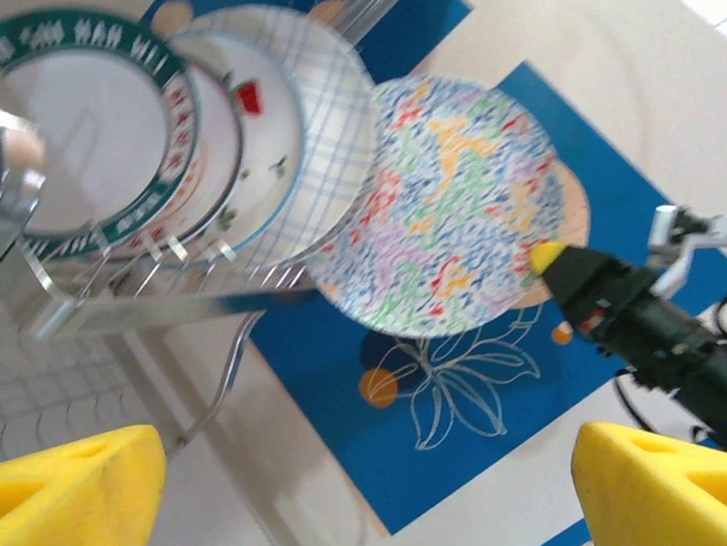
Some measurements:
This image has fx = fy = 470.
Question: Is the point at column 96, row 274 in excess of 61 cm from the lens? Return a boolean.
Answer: False

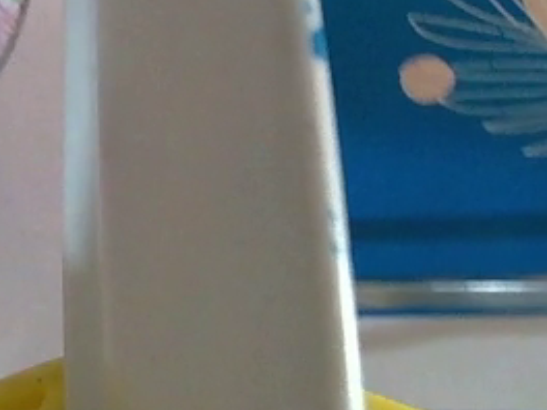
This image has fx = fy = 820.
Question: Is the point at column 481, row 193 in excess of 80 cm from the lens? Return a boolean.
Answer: False

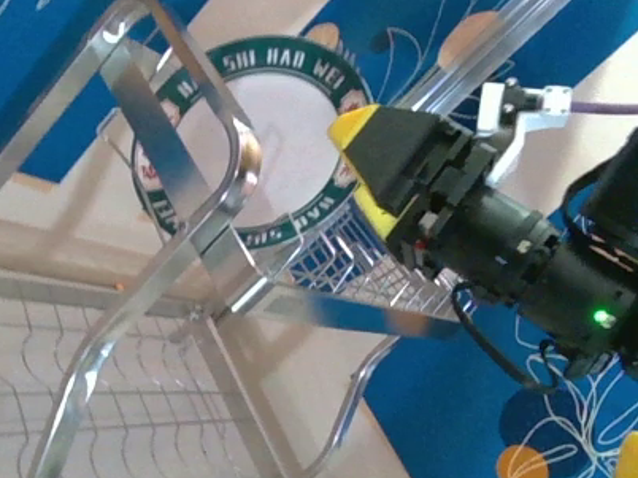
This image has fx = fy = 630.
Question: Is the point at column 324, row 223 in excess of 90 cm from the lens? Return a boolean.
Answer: False

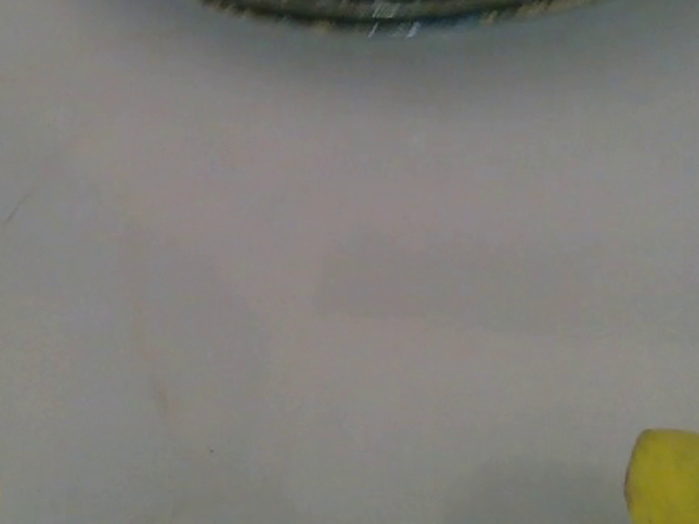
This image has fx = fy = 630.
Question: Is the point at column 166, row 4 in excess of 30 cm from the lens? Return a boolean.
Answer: False

